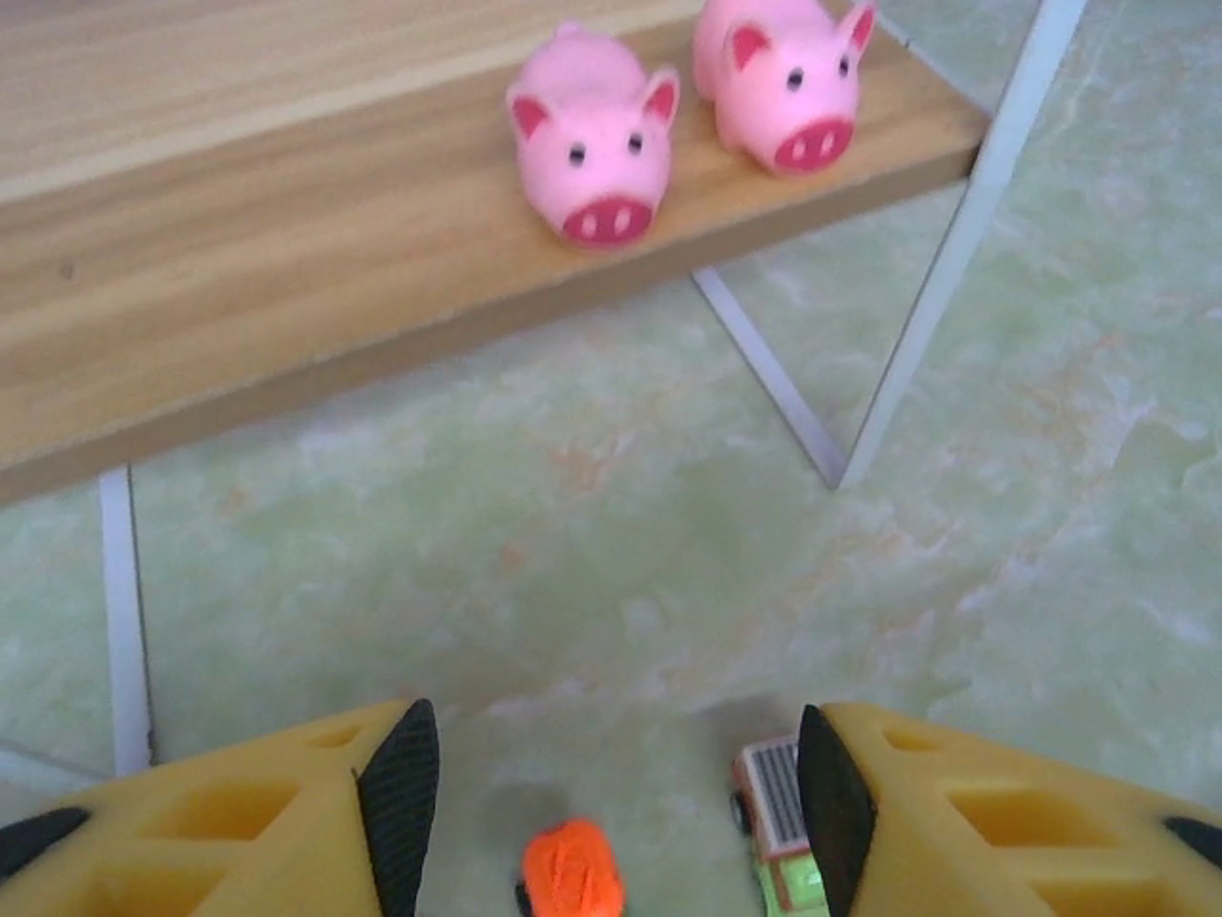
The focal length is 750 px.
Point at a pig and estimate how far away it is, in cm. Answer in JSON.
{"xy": [592, 115], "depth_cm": 14.1}
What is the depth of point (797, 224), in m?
0.17
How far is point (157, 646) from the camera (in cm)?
28.1
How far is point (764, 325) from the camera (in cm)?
35.5
